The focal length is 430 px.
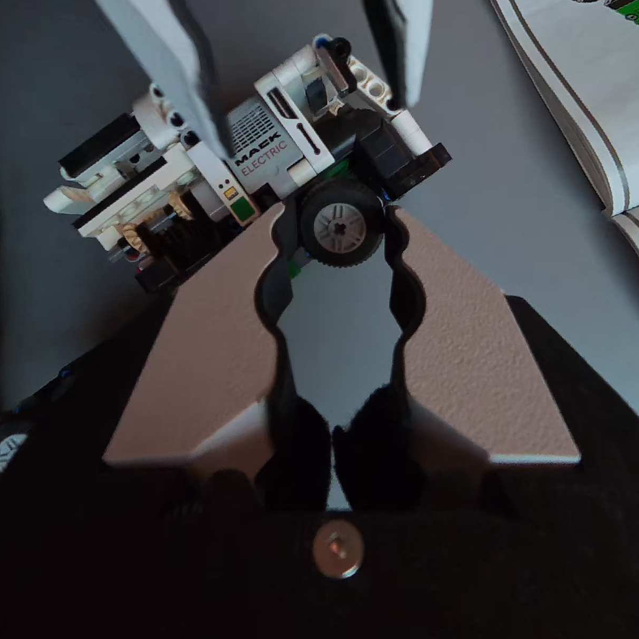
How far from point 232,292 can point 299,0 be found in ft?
0.685

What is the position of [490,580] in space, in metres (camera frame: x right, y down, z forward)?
(0.019, 0.028, 0.051)

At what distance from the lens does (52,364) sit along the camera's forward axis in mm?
267

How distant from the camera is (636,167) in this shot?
0.168 m

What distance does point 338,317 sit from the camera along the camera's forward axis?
0.225 metres

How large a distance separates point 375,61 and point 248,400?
0.671ft

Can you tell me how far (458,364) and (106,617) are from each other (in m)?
0.059

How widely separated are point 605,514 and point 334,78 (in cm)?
13.5

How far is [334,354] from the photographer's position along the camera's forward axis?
0.227 meters

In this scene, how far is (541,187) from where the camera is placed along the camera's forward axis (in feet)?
0.641

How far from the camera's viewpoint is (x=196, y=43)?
0.083 meters

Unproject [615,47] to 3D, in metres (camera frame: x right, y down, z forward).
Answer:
(0.137, -0.126, 0.171)

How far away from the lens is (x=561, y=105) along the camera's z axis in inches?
6.95

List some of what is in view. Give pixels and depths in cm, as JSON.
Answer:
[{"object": "grey hub", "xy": [340, 228], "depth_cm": 14.1}]

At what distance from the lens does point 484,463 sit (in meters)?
0.065
